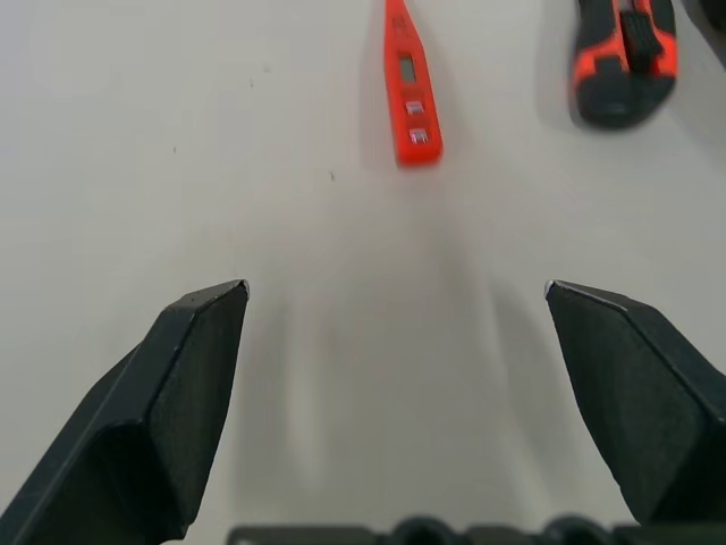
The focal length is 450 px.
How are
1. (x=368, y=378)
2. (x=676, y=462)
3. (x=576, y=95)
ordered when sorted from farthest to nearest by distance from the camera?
(x=576, y=95)
(x=368, y=378)
(x=676, y=462)

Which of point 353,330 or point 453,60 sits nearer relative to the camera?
point 353,330

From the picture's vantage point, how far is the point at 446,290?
154 millimetres

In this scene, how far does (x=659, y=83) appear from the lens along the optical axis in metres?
0.169

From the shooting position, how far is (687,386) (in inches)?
2.38

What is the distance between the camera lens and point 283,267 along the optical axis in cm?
15.7

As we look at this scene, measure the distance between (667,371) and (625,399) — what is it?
0.46 inches

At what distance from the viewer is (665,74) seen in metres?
0.170

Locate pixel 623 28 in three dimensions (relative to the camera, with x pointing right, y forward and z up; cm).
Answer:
(10.6, 18.0, 10.0)

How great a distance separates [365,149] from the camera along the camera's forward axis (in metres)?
0.173

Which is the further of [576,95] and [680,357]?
[576,95]

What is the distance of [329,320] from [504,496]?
7.5 cm

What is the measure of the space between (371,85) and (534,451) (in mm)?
148

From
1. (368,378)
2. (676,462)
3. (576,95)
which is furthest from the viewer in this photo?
(576,95)

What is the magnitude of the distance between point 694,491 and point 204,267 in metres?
0.144

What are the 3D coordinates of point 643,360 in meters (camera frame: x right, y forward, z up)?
(0.044, 0.069, -0.014)

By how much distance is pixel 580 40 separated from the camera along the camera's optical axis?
0.186 meters

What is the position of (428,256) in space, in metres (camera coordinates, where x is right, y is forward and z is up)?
(0.023, 0.158, 0.006)

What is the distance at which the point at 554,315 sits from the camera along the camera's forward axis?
0.104 m

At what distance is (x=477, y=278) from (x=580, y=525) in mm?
105

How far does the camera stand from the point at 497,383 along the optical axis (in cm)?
14.2

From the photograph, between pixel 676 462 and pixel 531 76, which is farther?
pixel 531 76

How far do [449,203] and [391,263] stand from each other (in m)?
0.032
